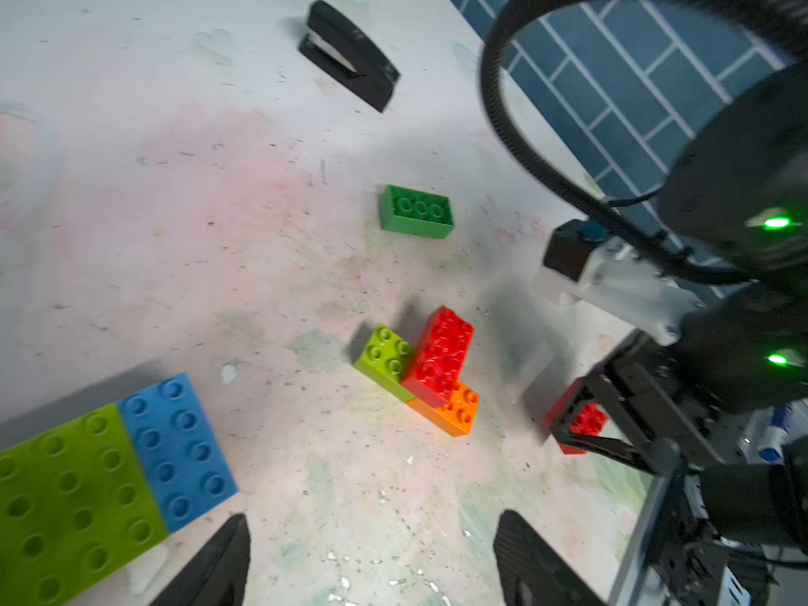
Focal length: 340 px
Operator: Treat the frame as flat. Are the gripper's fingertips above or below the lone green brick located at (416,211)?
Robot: below
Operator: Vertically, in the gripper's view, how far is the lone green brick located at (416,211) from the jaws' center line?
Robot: 36 mm up
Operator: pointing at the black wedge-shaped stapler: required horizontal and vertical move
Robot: 24 mm left, then 155 mm up
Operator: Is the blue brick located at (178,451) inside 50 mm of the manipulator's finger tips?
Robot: no
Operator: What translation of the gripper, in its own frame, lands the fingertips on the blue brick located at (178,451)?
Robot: 93 mm left, then 35 mm down, then 57 mm forward
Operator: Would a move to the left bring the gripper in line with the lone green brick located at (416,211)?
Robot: no
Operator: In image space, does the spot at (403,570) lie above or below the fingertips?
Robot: below
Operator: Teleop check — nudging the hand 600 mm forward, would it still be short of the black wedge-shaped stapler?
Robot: no
